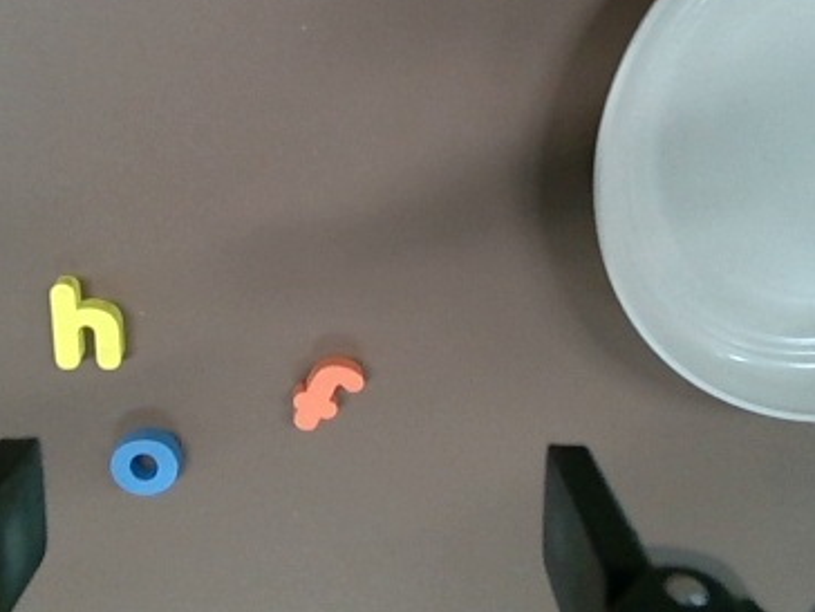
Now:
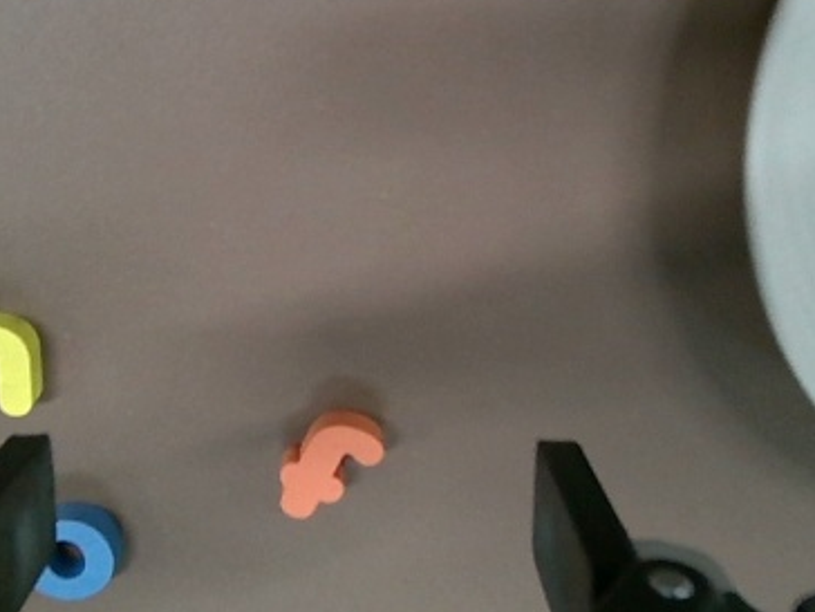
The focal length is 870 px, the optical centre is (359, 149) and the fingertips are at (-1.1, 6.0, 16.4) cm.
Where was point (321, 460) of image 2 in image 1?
[321, 390]
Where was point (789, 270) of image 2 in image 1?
[618, 233]
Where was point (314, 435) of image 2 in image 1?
[316, 373]
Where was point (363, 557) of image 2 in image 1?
[352, 455]
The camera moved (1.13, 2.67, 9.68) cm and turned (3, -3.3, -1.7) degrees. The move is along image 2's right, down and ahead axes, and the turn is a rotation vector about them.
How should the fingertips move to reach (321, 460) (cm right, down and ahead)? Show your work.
Match in image 1: (321, 390)
Lens distortion: small
Corrected for the turn = (321, 390) rotated by (-3, 3.3, 1.7) degrees = (363, 439)
Disparity in x = 363 − 321 = 42 px
Pixels from centre = 363 − 359 = 4 px
Depth = (focal length × move right − pixels from centre × move ahead) ÷ disparity = (870 × 1.13 − 4 × 9.68) ÷ 42 = (983.1 − 38.72) ÷ 42 = 944.38 ÷ 42 = 22.5 cm
Right of the camera = (x − centre x) × depth ÷ focal length = (321 − 359) × 22.5 ÷ 870 = -1.0 cm
Down from the camera = (y − centre y) × depth ÷ focal length = (460 − 149) × 22.5 ÷ 870 = 8.0 cm
From the fingertips = (right, down, depth) − fingertips = (-1.0, 8.0, 22.5) − (-1.1, 6.0, 16.4) = (0.1, 2.0, 6.1) cm
Between the fingers? no
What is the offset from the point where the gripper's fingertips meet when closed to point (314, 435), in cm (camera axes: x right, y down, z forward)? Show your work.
Match in image 1: (316, 373)
Lens distortion: small
Corrected for the turn = (316, 373) rotated by (-3, 3.3, 1.7) degrees = (358, 421)
Disparity in x = 358 − 314 = 44 px
Pixels from centre = 358 − 359 = -1 px
Depth = (focal length × move right − pixels from centre × move ahead) ÷ disparity = (870 × 1.13 − (-1) × 9.68) ÷ 44 = (983.1 − (-9.68)) ÷ 44 = 992.78 ÷ 44 = 22.6 cm
Right of the camera = (x − centre x) × depth ÷ focal length = (314 − 359) × 22.6 ÷ 870 = -1.2 cm
Down from the camera = (y − centre y) × depth ÷ focal length = (435 − 149) × 22.6 ÷ 870 = 7.4 cm
From the fingertips = (right, down, depth) − fingertips = (-1.2, 7.4, 22.6) − (-1.1, 6.0, 16.4) = (-0.1, 1.4, 6.2) cm
Between the fingers? no
